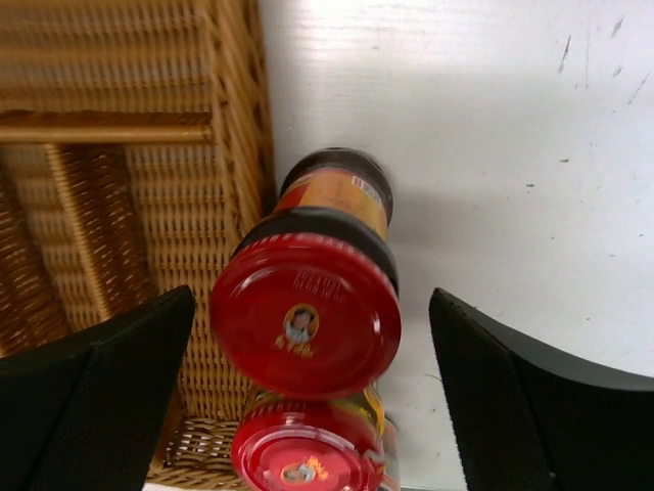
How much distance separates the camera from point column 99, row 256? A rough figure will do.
Around 23 centimetres
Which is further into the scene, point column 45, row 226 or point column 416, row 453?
Point column 416, row 453
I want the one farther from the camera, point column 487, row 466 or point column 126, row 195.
Point column 126, row 195
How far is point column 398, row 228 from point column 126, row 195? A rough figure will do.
Around 17 centimetres
